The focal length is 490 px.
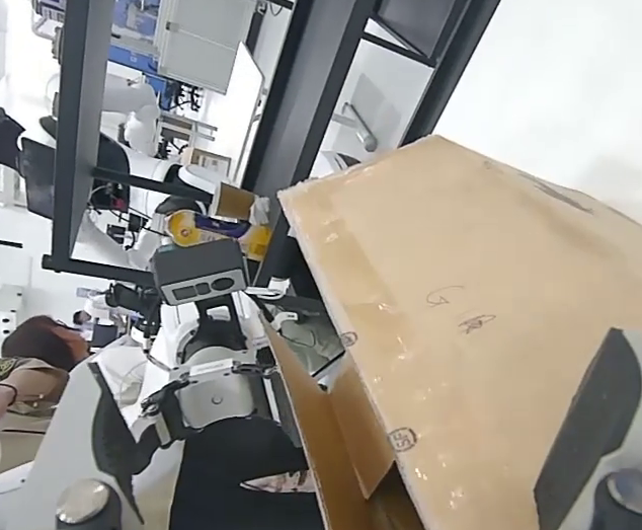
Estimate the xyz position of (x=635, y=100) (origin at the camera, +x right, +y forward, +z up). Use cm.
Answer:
(25.1, 37.1, 13.2)

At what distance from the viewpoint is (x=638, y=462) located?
0.223 feet

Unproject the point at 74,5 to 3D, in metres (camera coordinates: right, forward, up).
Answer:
(-0.283, 0.600, 0.296)

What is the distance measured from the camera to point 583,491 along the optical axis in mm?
70

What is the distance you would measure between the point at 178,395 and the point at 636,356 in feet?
1.11

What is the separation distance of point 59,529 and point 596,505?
0.08 meters

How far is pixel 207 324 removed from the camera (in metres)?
0.42

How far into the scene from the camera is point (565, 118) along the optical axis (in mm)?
440

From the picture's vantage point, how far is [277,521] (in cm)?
89.7

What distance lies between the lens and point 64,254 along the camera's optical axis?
0.78 metres

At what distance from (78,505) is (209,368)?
12.08 inches

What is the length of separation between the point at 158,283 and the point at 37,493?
0.28 metres

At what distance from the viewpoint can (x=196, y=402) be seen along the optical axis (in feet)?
1.22

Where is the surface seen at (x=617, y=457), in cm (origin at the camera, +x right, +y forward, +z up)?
(4.6, 6.9, -3.0)

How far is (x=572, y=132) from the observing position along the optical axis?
0.43 m

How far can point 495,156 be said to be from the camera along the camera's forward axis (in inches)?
20.70
